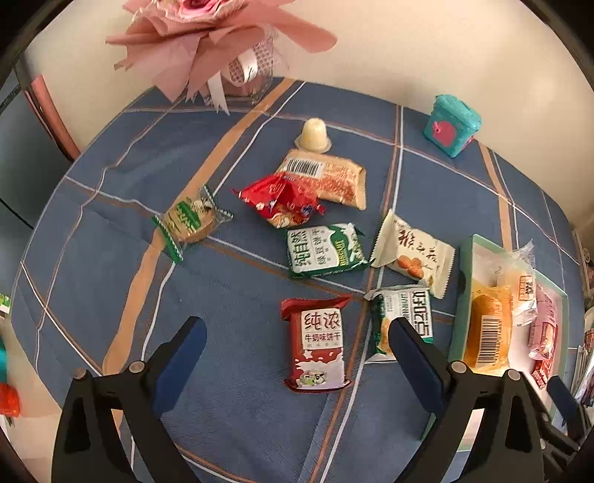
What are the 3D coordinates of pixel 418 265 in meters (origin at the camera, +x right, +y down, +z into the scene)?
(0.117, 0.009, 0.197)

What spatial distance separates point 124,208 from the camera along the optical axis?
237mm

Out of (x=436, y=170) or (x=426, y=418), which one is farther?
(x=436, y=170)

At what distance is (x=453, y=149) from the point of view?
0.28 metres

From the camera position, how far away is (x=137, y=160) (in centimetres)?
27.6

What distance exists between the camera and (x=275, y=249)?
221mm

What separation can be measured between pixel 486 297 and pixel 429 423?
0.13m

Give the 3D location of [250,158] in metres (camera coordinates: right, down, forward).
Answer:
(-0.058, -0.124, 0.269)

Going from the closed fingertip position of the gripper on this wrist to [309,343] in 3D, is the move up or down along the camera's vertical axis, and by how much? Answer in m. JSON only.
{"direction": "down", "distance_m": 0.032}

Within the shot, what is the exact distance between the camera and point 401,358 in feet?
0.30

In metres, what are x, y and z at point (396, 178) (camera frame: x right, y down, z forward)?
(0.128, -0.098, 0.260)

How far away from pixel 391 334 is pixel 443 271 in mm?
145

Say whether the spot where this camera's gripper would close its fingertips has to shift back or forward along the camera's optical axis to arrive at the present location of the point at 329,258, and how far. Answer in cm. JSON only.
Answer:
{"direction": "forward", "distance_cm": 6.2}

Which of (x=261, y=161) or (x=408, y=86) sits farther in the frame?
(x=408, y=86)

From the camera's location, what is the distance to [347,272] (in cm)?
21.3

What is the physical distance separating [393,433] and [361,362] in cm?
8.4

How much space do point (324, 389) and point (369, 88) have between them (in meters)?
0.49

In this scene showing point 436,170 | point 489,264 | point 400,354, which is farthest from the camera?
point 436,170

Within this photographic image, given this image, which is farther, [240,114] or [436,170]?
[240,114]

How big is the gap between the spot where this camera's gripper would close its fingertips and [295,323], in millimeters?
45

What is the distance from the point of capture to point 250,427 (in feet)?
0.50

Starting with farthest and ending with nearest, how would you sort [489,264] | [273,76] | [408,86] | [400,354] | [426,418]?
[273,76], [408,86], [489,264], [426,418], [400,354]

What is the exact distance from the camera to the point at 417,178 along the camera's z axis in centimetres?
26.2

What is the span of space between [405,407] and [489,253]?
20.1 centimetres

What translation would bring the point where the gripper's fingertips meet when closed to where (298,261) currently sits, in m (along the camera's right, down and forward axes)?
(0.002, -0.030, 0.062)

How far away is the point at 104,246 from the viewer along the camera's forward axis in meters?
0.21

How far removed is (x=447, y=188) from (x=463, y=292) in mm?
154
